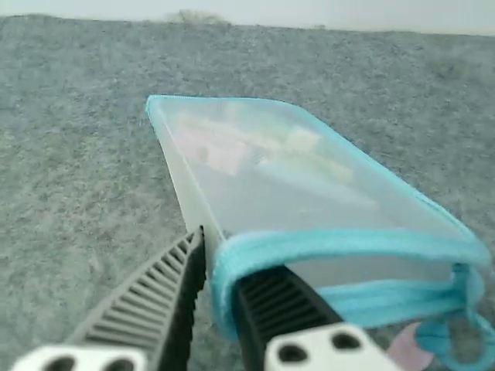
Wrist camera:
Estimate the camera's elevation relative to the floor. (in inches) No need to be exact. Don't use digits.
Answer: Seven inches.
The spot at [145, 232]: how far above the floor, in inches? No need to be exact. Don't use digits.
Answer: Zero inches.
